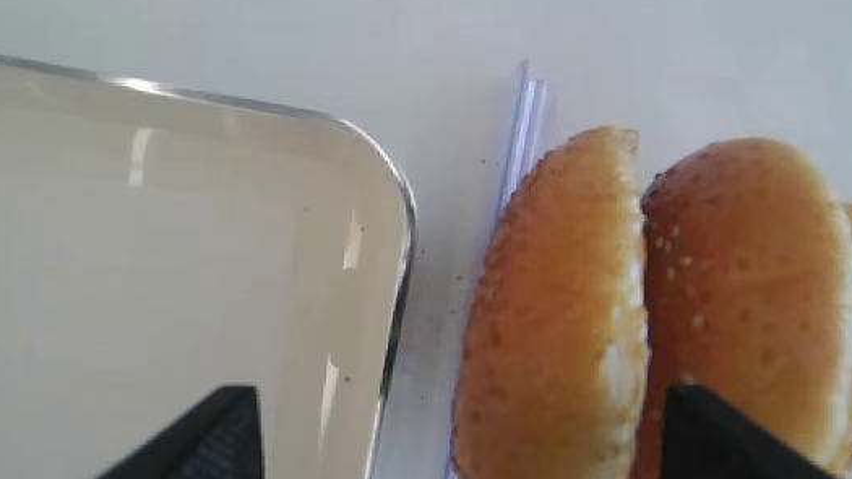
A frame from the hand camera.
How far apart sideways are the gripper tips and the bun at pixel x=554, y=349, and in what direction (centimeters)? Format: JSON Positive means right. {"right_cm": 1.6}
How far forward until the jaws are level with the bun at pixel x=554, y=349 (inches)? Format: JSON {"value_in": 0.5}
